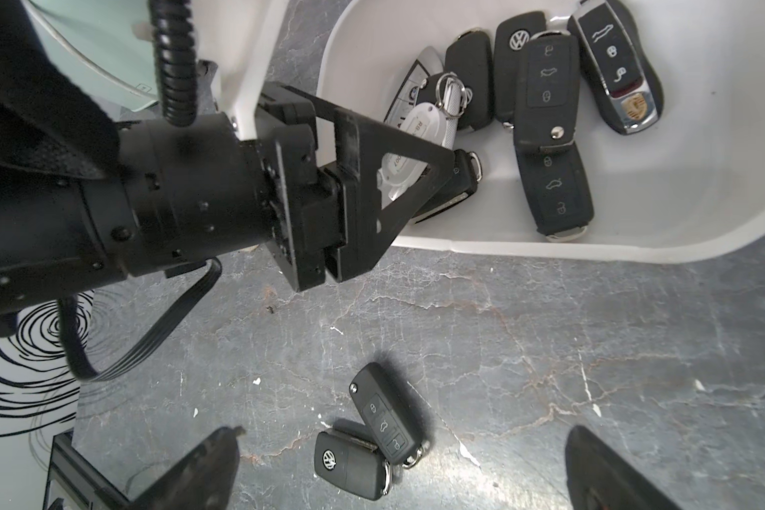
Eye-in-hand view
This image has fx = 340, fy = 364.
Would panning the wrist camera slightly left bring the black VW-badged car key seen at (514, 32) nearer the image centre?
Answer:
No.
A puck slides from the black VW-badged car key seen at (514, 32) horizontally toward the right border of the image. Will it go over the image's central vertical line?
Answer:
No.
